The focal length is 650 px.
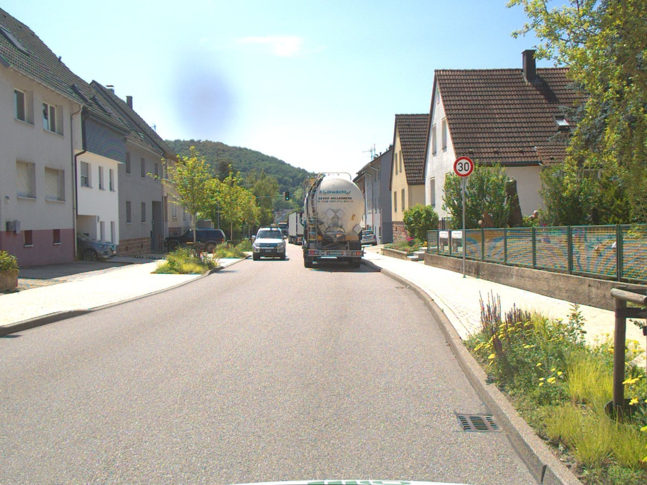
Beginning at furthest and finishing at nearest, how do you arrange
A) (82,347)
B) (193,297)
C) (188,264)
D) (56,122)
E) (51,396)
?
1. (56,122)
2. (188,264)
3. (193,297)
4. (82,347)
5. (51,396)

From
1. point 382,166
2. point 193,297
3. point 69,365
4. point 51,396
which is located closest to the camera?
point 51,396

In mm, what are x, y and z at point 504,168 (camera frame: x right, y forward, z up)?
(7229, 26061, 2815)

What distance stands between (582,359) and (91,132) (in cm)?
2927

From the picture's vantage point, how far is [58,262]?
27.8 meters

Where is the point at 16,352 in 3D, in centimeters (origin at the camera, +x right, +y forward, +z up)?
(-394, 841, -135)

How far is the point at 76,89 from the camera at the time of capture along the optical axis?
31.6 metres

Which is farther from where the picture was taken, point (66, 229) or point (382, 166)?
point (382, 166)

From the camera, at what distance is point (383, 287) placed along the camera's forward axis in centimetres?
1803

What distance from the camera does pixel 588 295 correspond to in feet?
39.0

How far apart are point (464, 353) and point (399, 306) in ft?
18.3

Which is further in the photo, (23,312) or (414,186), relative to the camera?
(414,186)

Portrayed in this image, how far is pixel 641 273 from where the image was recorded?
10422 mm

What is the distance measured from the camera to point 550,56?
179 inches

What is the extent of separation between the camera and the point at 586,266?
12.6m

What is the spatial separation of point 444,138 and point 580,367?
2931 cm

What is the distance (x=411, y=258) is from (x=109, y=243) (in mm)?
14303

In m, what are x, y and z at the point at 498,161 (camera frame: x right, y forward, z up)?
(8.18, 30.53, 3.63)

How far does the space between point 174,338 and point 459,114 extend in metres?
26.0

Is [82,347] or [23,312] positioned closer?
[82,347]

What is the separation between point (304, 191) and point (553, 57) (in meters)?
21.8

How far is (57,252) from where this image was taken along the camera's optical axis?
27.8 metres

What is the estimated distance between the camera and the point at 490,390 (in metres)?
6.08
